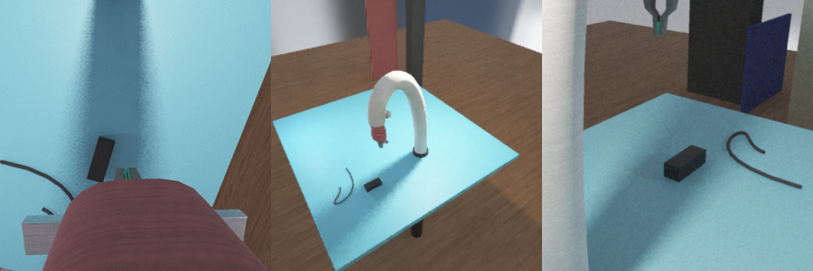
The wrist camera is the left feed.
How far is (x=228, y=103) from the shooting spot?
15.42 inches

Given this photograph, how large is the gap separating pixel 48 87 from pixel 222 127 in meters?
0.348

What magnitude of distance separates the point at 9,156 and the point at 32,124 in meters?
0.078

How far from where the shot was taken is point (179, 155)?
39.5cm

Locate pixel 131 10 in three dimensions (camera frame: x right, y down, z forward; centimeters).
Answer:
(-0.7, -22.4, 33.8)

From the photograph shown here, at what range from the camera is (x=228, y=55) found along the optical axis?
37.6 centimetres

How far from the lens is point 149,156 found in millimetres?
386

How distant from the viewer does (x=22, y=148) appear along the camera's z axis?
0.348 metres

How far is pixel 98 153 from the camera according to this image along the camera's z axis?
0.341m

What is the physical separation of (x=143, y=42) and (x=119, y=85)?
0.088 meters

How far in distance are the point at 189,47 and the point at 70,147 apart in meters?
0.294

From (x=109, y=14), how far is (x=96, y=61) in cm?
8.4

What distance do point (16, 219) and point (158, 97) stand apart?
379 mm

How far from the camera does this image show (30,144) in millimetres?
349

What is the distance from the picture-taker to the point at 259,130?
1.420m

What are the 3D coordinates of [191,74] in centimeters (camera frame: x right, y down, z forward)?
(10.6, -11.7, 37.2)

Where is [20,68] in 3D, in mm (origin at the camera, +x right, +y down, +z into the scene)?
(-209, -122, 326)

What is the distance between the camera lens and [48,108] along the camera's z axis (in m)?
0.343
